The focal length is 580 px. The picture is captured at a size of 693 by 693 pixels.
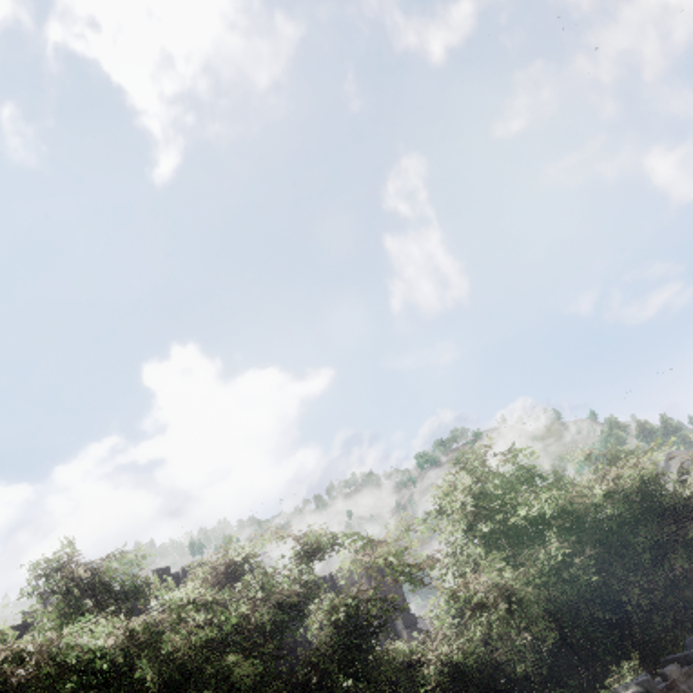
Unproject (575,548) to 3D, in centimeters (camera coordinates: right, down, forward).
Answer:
(653, 564, 1647)

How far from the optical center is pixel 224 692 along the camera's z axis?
9.74 metres

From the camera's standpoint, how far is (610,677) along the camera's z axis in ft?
51.4

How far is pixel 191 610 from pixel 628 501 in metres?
11.3

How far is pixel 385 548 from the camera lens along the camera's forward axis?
11.6m

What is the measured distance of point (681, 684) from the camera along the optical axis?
12553mm

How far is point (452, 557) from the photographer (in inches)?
753

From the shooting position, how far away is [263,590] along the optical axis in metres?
14.0

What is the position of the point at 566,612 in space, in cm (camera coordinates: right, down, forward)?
(596, 703, 1580)

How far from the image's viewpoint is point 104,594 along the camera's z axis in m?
13.7

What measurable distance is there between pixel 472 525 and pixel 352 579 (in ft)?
53.8

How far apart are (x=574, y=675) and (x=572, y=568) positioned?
9.77 ft

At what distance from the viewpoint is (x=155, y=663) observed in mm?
9426

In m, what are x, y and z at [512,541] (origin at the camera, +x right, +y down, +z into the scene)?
(5.12, 5.85, 17.86)

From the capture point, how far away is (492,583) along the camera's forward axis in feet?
49.4
